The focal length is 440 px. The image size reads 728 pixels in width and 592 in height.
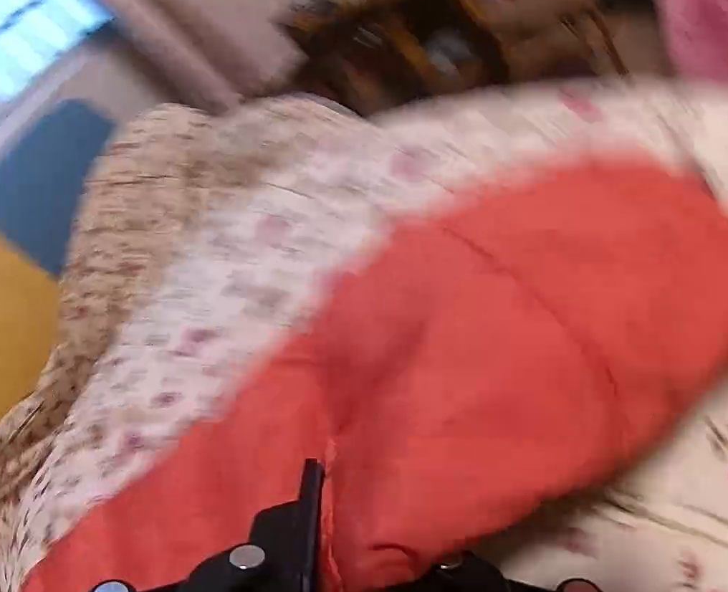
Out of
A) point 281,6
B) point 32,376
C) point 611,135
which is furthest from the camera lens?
point 281,6

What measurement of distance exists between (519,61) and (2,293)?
1.539m

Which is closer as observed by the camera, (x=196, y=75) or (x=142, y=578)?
(x=142, y=578)

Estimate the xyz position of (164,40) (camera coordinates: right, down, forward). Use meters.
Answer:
(-0.530, -0.741, 0.993)

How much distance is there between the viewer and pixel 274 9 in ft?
4.030

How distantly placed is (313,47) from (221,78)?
356 mm

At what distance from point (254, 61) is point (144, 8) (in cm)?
37.1

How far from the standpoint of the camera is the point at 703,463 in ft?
0.284

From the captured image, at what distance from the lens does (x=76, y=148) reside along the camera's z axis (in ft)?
2.712

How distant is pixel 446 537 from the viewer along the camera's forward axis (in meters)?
0.071

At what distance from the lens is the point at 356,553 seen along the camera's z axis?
71mm

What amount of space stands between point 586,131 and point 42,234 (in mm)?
985

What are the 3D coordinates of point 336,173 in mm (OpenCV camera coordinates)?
(-18, -85, 298)

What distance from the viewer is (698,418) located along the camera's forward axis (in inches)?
3.61

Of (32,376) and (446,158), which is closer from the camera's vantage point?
(446,158)

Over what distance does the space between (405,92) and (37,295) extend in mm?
1221

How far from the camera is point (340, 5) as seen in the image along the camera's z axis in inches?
45.98

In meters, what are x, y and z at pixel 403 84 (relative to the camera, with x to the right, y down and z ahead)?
(0.135, -0.701, 1.337)

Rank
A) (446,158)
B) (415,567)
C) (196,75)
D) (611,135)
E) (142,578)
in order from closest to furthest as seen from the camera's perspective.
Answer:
1. (415,567)
2. (142,578)
3. (611,135)
4. (446,158)
5. (196,75)

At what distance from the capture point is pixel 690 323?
0.293 ft

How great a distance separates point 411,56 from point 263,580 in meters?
1.423

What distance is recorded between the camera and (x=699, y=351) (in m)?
0.086

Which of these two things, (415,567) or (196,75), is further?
(196,75)
